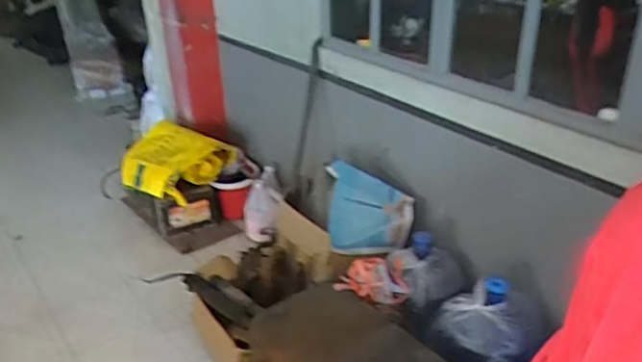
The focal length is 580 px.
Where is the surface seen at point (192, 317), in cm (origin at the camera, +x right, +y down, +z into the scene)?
(-44.9, 47.6, 202.5)

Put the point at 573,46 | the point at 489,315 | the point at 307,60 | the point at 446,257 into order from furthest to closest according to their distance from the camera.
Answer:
the point at 573,46
the point at 307,60
the point at 446,257
the point at 489,315

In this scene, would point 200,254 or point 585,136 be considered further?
point 200,254

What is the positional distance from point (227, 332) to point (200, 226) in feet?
2.553

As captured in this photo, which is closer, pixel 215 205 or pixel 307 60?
pixel 307 60

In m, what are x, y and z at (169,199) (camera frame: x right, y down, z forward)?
(-0.640, 0.079, 2.447)

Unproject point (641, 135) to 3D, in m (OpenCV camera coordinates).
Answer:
(0.754, -0.107, 1.361)

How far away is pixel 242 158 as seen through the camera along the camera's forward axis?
2644mm

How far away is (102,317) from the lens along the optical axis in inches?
82.11

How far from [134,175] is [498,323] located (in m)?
1.680

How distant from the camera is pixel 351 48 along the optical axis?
2222mm

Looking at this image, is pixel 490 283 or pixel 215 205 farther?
pixel 215 205

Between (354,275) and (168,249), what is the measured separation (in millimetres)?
1059

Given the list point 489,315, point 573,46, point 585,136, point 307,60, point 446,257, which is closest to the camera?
point 585,136

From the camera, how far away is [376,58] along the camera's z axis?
1.851 m

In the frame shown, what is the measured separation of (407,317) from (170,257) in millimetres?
1155

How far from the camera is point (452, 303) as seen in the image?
1.641 m

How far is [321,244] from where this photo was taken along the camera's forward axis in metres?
1.862

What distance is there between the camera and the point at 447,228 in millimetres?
1772

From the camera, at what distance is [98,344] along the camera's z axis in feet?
6.447

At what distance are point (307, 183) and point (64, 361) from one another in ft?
3.579

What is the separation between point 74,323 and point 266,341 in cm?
94.4

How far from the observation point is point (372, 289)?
1668 mm
